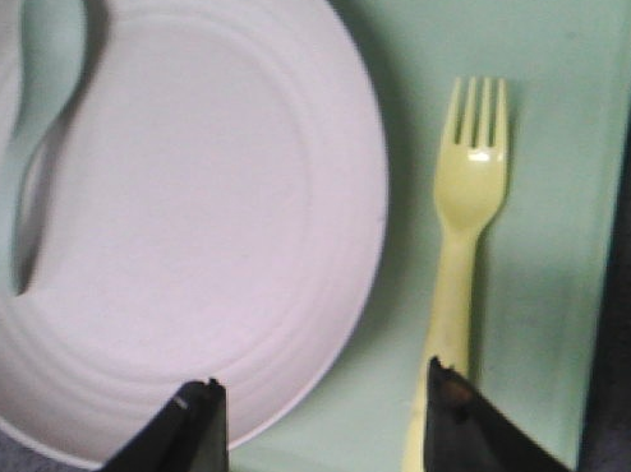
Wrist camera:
Question: remaining end effector advance to the plate at (215, 163) (mm)?
Answer: 169 mm.

Question: What vertical offset, in the gripper frame, lies between the grey-green spoon at (53, 10) and the gripper's approach axis (mm)?
Answer: 72 mm up.

Question: The gripper must shift which way to line up with the plate at (215, 163), left or right?
Answer: Left.

Question: Where do I need to move, side to side and up and down, to be pointing at the tray at (556, 27) (mm)?
Answer: 85 mm right / 66 mm up.

Question: From the tips of the fingers, how far forward along the approach axis is the tray at (556, 27) (mm)?
Answer: 146 mm.

Question: To get the plate at (215, 163) straight ahead of the gripper, up or down in its camera view?
Answer: Up.

Question: Need the left-right offset of the grey-green spoon at (53, 10) wrt the fingertips. Measure in mm.
Answer: 118 mm left.

Question: Moving forward 100 mm along where it's aimed, does the hand stay short of the grey-green spoon at (53, 10)? (yes/no)
Answer: Yes.

